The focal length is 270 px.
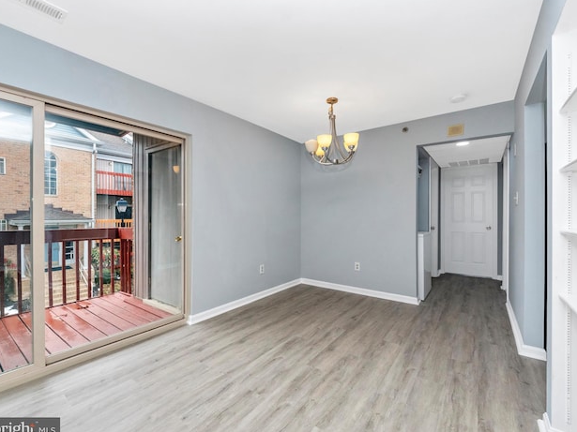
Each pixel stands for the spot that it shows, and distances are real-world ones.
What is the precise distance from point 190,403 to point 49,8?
2.68 metres

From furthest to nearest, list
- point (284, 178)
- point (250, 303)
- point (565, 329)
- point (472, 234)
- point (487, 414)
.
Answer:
point (472, 234)
point (284, 178)
point (250, 303)
point (487, 414)
point (565, 329)

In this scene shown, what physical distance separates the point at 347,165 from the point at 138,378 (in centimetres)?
368

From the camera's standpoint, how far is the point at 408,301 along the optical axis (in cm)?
372

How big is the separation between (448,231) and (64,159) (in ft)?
20.5

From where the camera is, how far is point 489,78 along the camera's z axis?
2.57 meters

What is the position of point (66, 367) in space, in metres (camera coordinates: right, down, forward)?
(-1.78, 1.22, 2.15)

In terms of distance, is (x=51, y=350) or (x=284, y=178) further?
(x=284, y=178)

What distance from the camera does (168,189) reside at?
10.9 ft

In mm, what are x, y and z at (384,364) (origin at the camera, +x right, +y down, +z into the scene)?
(793, 1237, 2240)

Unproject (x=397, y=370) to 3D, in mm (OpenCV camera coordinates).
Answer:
(869, 1237, 2159)

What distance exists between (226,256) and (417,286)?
2.62 metres

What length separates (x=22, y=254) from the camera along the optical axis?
203 cm

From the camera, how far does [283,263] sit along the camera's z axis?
14.5ft

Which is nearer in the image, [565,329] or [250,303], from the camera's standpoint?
[565,329]

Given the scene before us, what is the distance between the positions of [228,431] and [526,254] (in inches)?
103

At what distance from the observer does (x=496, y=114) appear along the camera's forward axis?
3142mm

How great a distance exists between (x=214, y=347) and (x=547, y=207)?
2724 mm

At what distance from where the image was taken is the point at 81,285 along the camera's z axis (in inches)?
130

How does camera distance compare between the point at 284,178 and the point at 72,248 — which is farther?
the point at 284,178

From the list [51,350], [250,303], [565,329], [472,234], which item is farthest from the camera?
[472,234]

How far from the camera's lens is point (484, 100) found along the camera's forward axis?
3.06m

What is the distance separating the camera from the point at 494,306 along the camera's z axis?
3563 millimetres
